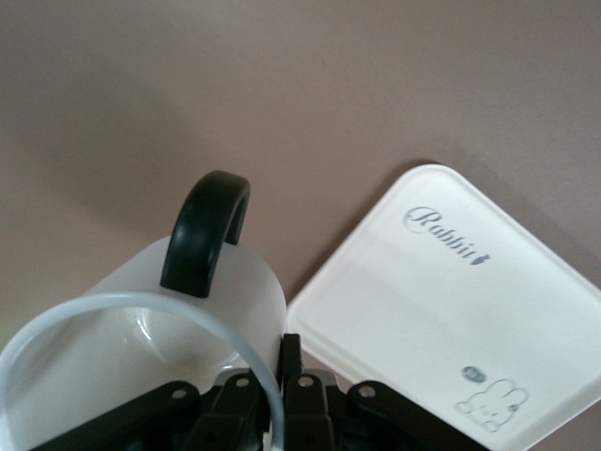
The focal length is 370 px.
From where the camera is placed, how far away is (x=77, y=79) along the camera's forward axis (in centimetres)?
30.8

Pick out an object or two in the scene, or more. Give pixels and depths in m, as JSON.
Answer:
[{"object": "white cup", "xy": [211, 316], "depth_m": 0.111}]

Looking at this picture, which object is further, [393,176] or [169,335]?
[393,176]

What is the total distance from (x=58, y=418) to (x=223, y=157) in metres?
0.23

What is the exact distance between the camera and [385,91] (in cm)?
29.5

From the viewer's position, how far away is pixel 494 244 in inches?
12.82

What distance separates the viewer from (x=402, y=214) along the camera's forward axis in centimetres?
32.3

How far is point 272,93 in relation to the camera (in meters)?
0.30

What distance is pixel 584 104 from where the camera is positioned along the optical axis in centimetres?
28.8

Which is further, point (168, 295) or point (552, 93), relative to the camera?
point (552, 93)

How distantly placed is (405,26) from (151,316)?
27.2 centimetres

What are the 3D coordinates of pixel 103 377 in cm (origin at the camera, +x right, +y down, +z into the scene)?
(-9.0, 6.7, 16.3)

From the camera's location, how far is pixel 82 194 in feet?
1.12

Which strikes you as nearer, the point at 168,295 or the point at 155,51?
the point at 168,295

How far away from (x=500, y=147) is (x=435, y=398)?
264mm

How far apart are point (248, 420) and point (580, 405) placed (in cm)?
43.3

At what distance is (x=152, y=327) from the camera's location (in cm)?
19.5

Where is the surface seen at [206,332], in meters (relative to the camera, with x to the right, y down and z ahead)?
(-0.053, 0.056, 0.198)
